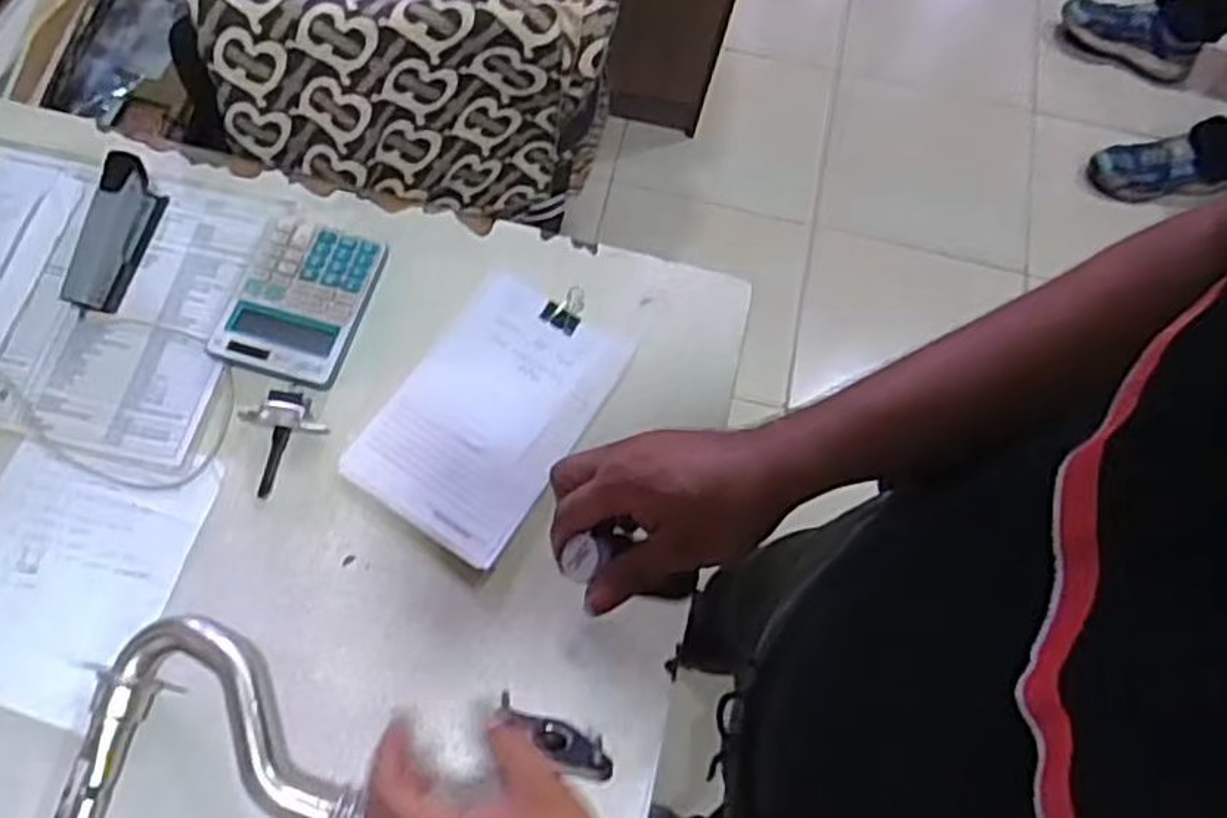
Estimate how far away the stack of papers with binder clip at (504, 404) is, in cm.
71.5
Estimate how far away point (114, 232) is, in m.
0.724
